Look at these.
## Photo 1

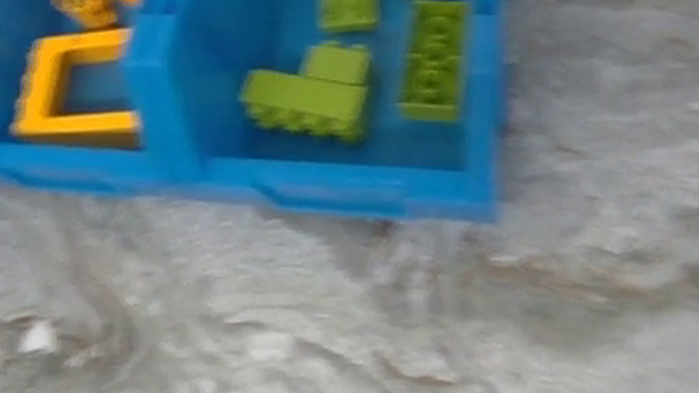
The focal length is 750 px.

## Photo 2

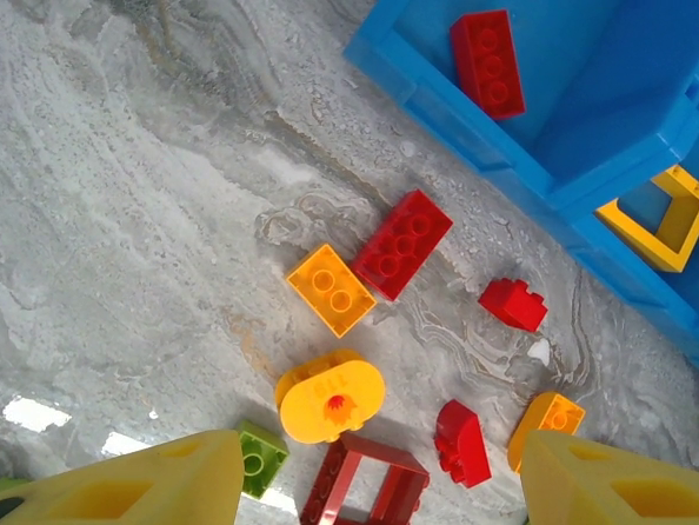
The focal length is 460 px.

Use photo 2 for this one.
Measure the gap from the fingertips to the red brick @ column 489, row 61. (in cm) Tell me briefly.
Estimated at 27 cm.
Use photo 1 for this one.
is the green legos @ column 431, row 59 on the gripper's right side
Yes
